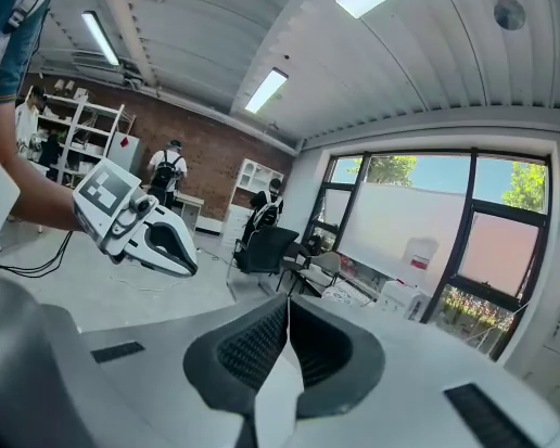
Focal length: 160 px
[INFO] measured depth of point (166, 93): 3.6 meters.
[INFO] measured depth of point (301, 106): 3.7 meters.
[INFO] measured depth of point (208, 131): 4.9 meters.
